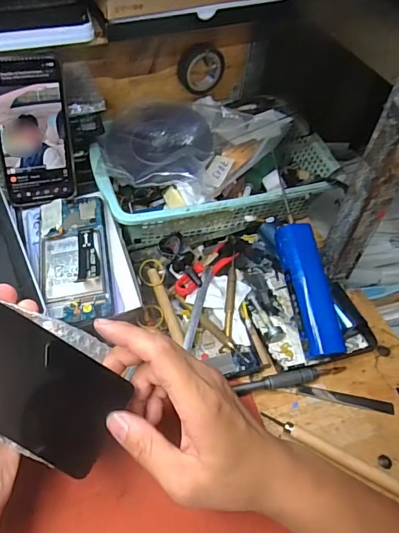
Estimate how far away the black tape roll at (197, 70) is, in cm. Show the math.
Edges: (200, 43), (200, 96)
Actual size: about 6.5 cm
Size in the image = 96 - 43 = 53 px
Focal length: about 440 px
Depth = focal length * actual size / size in the image = 440 * 6.5 / 53 = 54.0 cm
